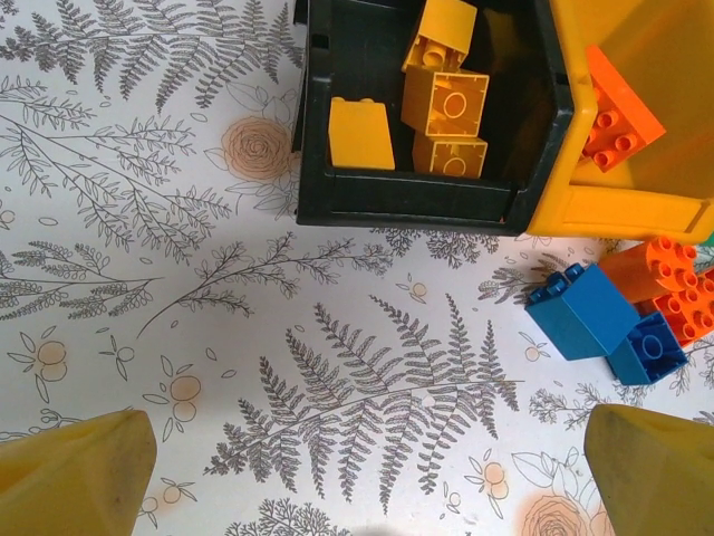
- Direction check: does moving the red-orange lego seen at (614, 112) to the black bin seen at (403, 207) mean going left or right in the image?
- left
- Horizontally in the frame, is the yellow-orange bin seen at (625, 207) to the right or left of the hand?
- right
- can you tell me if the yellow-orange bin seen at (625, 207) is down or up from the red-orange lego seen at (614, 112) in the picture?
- down
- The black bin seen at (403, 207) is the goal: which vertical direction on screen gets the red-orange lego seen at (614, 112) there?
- down
